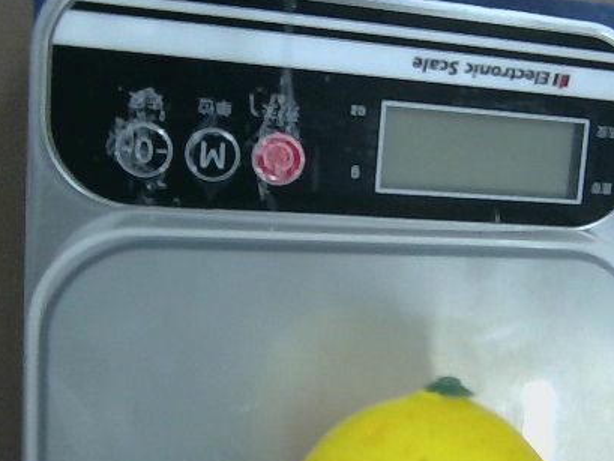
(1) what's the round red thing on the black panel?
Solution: It's a button on the electronic scale's control panel.
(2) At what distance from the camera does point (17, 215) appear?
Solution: 17.6 cm
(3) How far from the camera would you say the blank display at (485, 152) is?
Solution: 17.8 cm
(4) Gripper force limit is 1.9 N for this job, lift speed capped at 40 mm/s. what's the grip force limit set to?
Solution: 1.9 N.
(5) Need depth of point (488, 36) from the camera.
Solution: 17.5 cm
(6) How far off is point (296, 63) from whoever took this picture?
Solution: 16.8 cm
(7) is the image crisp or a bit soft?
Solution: A bit soft and grainy.
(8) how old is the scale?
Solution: Can't tell from the photo.
